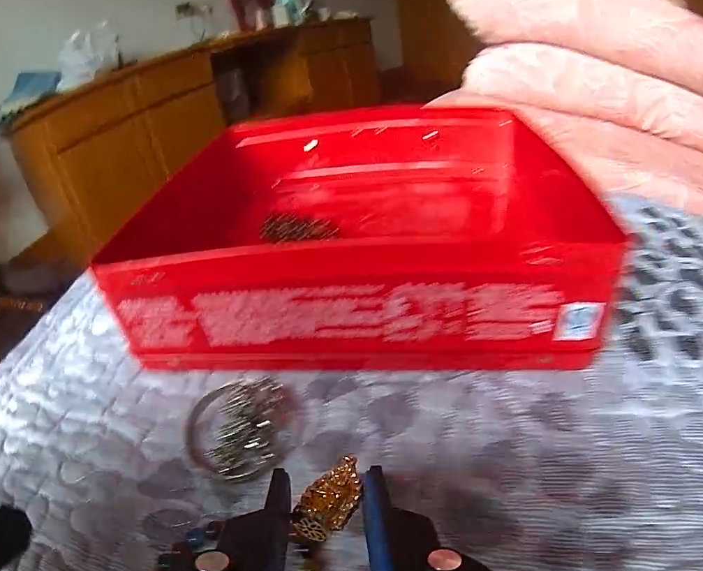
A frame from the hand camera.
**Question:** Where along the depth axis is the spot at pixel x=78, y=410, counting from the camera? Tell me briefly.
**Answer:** 19.8 centimetres.

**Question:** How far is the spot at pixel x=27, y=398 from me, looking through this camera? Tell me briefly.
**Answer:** The depth is 21.0 centimetres.

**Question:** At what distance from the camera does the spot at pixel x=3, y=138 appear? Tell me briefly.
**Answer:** The depth is 128.8 centimetres.

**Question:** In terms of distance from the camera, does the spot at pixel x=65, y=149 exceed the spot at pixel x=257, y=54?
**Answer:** no

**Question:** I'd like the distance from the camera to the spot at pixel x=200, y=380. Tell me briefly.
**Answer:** About 20.6 centimetres.

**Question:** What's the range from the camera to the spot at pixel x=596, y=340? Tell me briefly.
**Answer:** The spot at pixel x=596, y=340 sits about 17.2 centimetres away.

